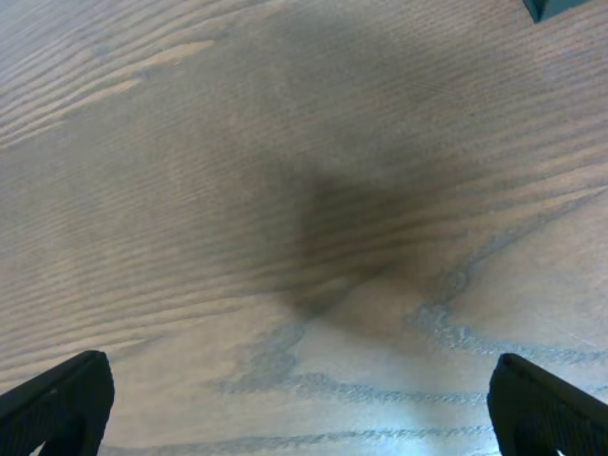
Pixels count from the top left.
The surface at (214, 132) is how far from the surface at (474, 81), in metres? Number only. Answer: 0.157
How much farther than the surface at (293, 112) is the surface at (0, 212) from the camera, in metres? Number only. Answer: 0.062
Give me the direct distance from the surface at (580, 414) to the surface at (0, 212). (Unit: metres) Number only. Answer: 0.378
Measure the straight-line distance from the surface at (461, 43) to the surface at (293, 112). (Unit: metres) Number only. Answer: 0.102
The surface at (461, 43) or the surface at (580, 414): which one is farther away from the camera? Answer: surface at (461, 43)
Pick the farther one: the surface at (474, 81) or the surface at (214, 132). Answer: surface at (214, 132)
What's the camera depth reading for the surface at (129, 399), in metres? Number only. Answer: 0.253
